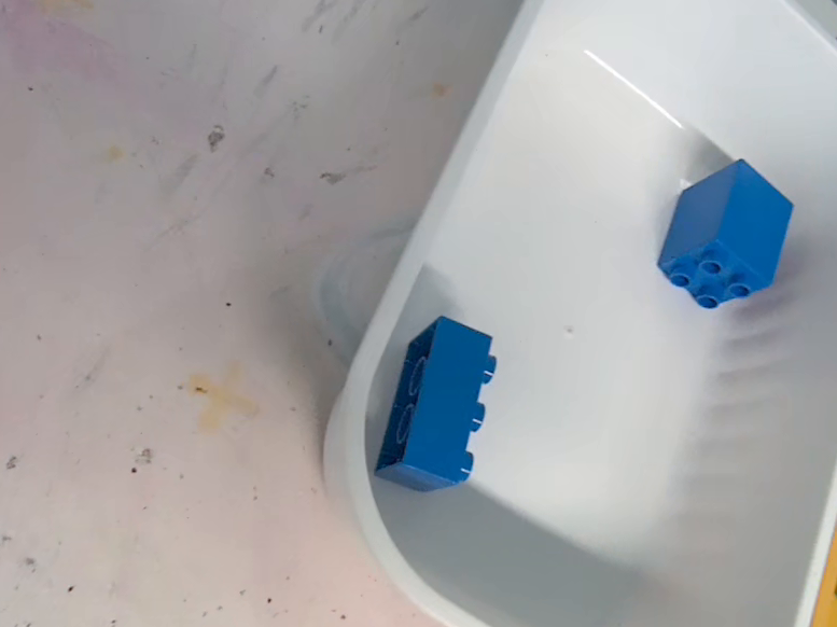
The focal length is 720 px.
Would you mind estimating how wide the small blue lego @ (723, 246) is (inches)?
1.7 inches
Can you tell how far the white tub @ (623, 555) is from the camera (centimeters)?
27.6 centimeters
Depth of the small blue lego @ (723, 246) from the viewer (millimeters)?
277 millimeters
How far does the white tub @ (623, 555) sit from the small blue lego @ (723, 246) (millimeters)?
117 millimeters
